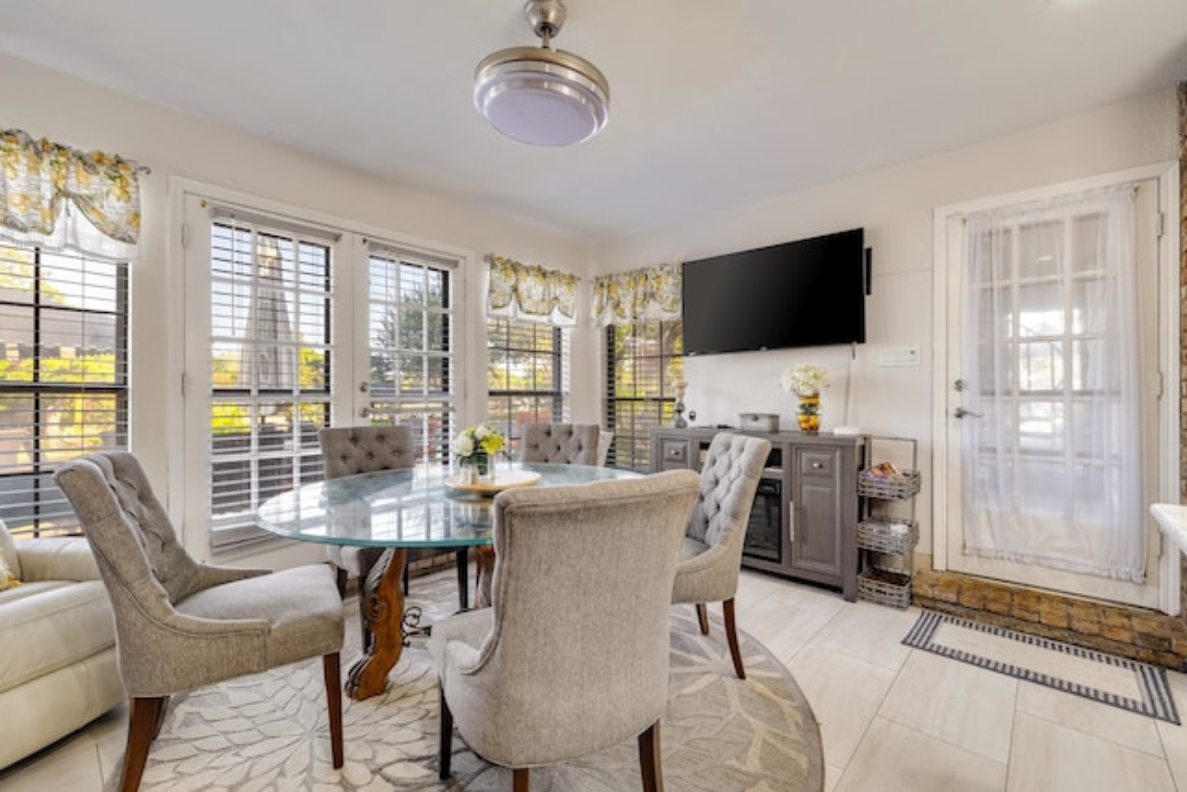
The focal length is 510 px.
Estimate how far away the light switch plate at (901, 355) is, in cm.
316.8
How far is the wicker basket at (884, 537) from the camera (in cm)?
285.5
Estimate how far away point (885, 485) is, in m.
2.88
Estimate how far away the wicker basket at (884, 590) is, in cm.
285.4
